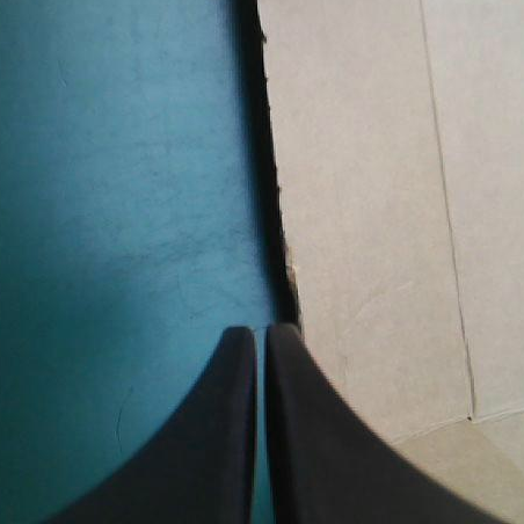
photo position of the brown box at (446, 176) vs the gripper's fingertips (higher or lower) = Higher.
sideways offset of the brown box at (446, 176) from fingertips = Right: 97 mm.
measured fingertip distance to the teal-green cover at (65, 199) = 138 mm.
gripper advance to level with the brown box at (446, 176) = 178 mm.
